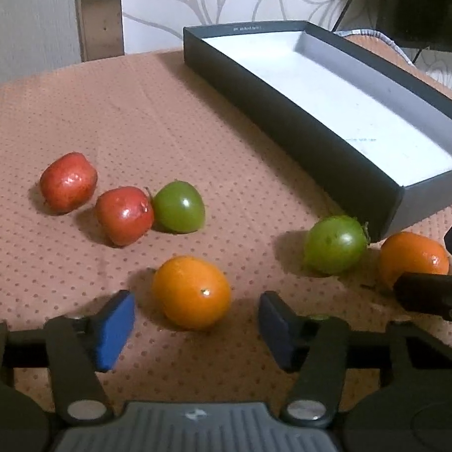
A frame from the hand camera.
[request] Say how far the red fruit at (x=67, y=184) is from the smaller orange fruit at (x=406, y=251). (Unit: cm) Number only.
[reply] 18.4
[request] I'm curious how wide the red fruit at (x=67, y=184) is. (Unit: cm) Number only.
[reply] 3.4
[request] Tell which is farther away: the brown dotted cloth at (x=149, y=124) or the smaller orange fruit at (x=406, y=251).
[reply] brown dotted cloth
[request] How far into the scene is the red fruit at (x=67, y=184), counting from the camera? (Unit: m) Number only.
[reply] 0.201
